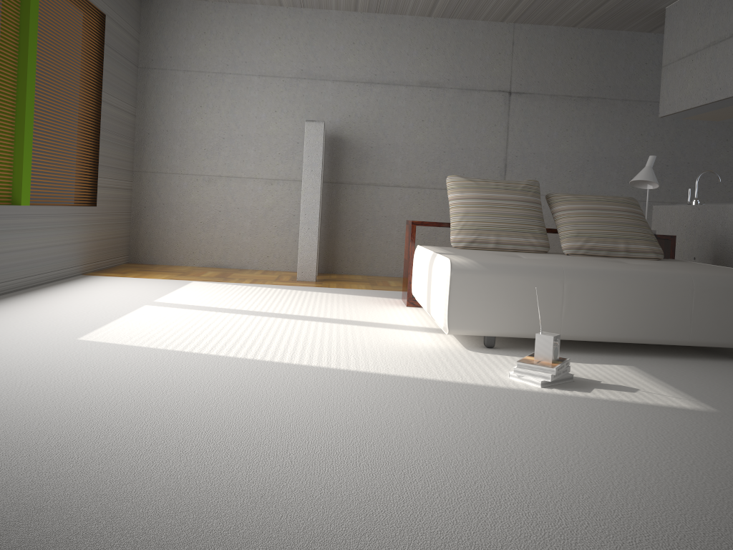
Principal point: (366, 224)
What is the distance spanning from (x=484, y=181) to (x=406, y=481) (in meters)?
3.66

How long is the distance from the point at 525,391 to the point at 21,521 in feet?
6.76

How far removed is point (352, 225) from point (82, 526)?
619 cm

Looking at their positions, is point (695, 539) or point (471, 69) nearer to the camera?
point (695, 539)

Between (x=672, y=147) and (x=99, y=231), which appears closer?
(x=99, y=231)

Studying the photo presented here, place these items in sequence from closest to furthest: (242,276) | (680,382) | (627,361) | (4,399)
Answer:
(4,399), (680,382), (627,361), (242,276)

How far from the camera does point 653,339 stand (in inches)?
146

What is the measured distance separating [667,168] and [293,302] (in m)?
5.20

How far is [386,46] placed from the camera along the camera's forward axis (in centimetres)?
758

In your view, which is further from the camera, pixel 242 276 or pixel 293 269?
pixel 293 269

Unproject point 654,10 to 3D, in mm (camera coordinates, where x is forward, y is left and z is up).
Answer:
(6918, -3150, 2338)

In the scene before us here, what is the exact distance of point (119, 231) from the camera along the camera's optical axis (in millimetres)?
7140

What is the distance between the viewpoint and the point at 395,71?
24.9ft

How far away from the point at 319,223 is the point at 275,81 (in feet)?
5.90

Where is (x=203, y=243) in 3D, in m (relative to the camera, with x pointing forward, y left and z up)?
(7.54, 1.94, -0.23)

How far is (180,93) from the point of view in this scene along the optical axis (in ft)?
24.6

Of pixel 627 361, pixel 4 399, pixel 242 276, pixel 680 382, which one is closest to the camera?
pixel 4 399

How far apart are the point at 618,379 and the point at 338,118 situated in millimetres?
5100

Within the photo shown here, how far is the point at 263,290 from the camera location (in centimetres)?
576

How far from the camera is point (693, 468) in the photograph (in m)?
2.05

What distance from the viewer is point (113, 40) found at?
6.62 meters

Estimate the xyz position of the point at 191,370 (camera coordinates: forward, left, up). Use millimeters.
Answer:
(2890, 799, -668)

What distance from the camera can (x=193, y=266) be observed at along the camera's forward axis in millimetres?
7536
